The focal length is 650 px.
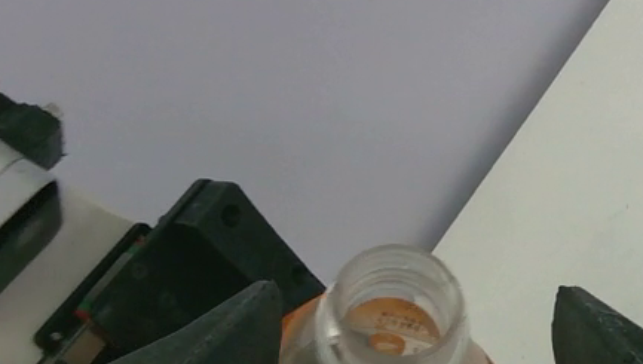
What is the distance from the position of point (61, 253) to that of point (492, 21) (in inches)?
23.38

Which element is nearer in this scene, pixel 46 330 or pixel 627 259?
pixel 46 330

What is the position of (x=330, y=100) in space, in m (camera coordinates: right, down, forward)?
(0.011, -0.081, 0.652)

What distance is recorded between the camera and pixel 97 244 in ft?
0.702

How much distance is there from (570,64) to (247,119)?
385mm

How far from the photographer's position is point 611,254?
0.554 meters

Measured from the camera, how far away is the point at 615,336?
0.099 metres

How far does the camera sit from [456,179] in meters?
0.739

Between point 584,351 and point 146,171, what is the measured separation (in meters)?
0.530

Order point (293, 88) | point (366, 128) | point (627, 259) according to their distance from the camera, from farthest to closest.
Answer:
point (366, 128)
point (293, 88)
point (627, 259)

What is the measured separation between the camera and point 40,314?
0.203 m

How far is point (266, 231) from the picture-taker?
22.8 cm

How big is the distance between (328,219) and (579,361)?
573 mm

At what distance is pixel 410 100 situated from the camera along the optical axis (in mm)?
687

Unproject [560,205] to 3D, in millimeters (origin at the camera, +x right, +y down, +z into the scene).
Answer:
(243, 24, 629)

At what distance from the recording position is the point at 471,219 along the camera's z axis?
71.8cm

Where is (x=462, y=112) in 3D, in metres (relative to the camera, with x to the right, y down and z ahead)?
(0.160, -0.079, 0.717)

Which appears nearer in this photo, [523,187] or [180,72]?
[180,72]

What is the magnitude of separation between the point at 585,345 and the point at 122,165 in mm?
529

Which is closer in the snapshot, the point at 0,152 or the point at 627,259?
the point at 0,152

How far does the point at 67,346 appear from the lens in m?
0.200

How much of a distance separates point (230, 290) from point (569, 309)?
5.08 inches

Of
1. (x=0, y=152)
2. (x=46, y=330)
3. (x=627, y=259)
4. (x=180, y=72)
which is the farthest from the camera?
(x=180, y=72)
